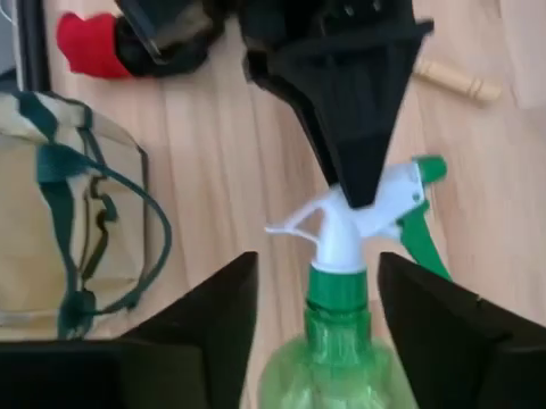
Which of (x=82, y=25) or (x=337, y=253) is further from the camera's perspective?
(x=82, y=25)

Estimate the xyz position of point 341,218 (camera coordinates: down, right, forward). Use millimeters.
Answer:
(7, 33, 173)

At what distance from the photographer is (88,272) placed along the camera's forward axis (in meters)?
0.281

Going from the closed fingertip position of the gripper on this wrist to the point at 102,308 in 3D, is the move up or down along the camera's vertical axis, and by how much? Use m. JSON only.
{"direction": "down", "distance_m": 0.065}

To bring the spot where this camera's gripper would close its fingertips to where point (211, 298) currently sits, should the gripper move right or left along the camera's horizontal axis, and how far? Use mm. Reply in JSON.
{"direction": "left", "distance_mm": 27}

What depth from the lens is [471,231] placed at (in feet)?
1.103

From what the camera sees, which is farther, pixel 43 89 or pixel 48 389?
pixel 43 89

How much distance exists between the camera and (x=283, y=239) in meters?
0.364

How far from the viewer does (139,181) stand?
1.201ft

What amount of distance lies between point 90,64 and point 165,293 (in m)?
0.242

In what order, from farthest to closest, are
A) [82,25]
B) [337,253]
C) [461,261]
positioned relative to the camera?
[82,25]
[461,261]
[337,253]

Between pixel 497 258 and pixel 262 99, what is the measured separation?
0.274m

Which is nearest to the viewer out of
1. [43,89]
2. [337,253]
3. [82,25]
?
[337,253]

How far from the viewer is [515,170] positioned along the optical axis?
1.097ft

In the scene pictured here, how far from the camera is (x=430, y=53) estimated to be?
357 millimetres

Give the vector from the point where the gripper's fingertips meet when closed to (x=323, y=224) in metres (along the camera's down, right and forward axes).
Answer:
(-0.010, 0.010, 0.068)

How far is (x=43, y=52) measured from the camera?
41.8cm

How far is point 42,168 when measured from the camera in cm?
24.5

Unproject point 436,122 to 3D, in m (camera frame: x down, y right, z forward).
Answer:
(-0.080, 0.158, 0.350)

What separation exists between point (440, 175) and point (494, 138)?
21.2 cm

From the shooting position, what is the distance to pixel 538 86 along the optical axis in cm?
33.7

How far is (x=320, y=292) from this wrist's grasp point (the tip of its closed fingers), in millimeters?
71

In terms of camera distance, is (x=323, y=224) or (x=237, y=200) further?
(x=237, y=200)

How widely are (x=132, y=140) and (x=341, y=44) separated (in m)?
0.294

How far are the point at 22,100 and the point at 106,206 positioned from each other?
0.299 feet

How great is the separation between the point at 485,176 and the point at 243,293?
0.330 meters

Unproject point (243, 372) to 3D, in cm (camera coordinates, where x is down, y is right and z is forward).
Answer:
(4.0, -0.7, 8.8)
